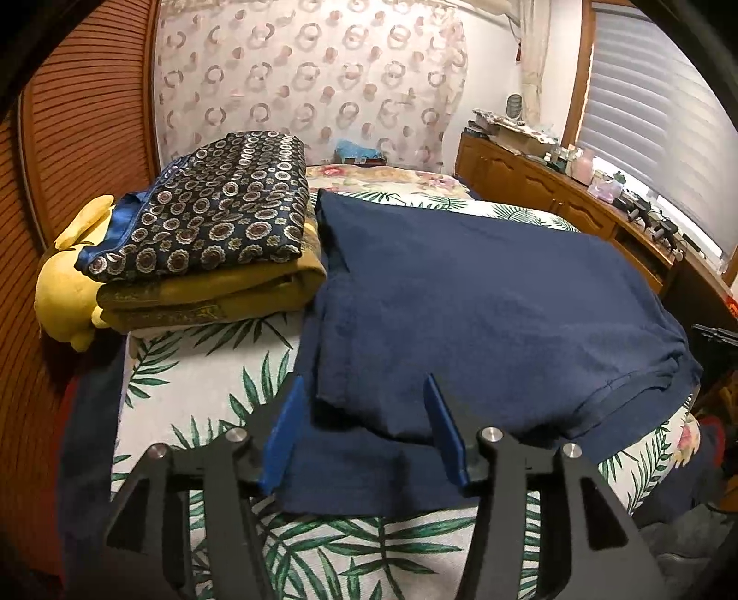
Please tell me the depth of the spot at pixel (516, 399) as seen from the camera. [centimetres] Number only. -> 15.7
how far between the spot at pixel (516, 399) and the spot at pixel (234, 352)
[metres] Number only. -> 0.189
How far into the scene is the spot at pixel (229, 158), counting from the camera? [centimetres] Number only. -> 28.3
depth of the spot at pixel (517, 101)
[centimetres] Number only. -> 164.5
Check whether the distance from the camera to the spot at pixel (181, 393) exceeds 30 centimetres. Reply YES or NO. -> NO
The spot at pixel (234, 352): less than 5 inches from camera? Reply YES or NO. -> NO
